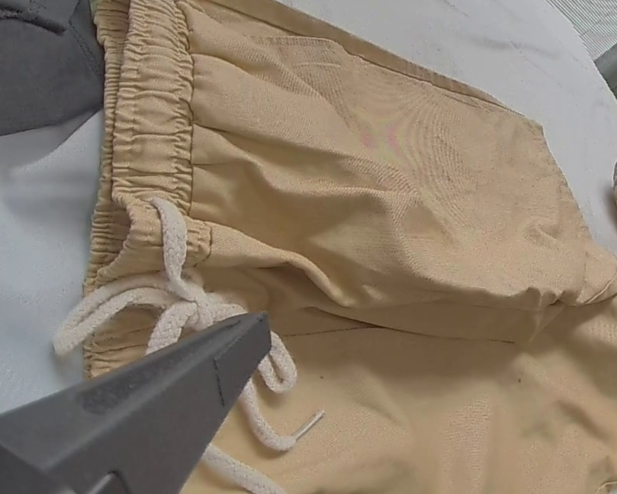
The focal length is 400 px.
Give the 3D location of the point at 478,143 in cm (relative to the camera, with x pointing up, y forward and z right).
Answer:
(9.4, 34.1, 15.8)

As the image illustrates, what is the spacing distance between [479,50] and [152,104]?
45.1 centimetres

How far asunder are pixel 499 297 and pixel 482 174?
16.2 cm

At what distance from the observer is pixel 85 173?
0.15m

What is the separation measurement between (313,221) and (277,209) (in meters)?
0.02

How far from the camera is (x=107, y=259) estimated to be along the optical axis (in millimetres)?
151

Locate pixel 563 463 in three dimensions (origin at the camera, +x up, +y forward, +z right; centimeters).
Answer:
(-16.7, 23.8, 16.1)

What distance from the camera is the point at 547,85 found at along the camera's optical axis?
549 millimetres

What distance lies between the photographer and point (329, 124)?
196mm

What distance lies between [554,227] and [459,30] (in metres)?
0.29

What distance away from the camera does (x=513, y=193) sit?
340 millimetres

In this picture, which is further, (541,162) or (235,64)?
(541,162)

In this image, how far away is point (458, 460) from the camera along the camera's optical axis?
0.20m

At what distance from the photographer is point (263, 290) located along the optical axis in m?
0.17

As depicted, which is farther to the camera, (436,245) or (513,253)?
(513,253)

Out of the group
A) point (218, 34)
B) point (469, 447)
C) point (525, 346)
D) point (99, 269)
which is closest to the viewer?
point (99, 269)

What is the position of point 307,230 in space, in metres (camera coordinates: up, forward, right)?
(0.007, 0.169, 0.000)

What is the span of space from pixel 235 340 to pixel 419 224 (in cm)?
11.7

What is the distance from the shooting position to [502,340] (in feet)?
0.79

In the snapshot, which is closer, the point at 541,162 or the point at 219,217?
the point at 219,217

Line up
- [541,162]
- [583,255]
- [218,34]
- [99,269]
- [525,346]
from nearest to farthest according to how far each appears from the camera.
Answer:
1. [99,269]
2. [218,34]
3. [525,346]
4. [583,255]
5. [541,162]

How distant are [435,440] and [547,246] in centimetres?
18.9

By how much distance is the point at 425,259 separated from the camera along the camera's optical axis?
179mm
